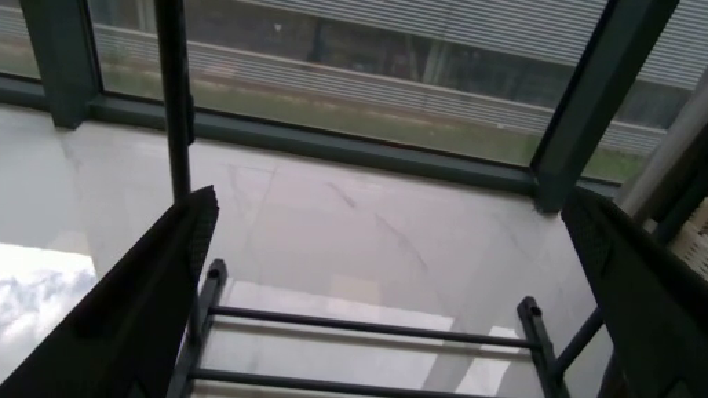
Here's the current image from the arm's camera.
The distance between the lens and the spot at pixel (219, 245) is 108 centimetres.
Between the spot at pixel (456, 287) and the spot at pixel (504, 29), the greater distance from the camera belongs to the spot at pixel (504, 29).
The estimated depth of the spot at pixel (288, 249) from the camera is 111 centimetres.
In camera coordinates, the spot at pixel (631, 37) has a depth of 112 centimetres.
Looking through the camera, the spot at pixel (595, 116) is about 125 centimetres away.
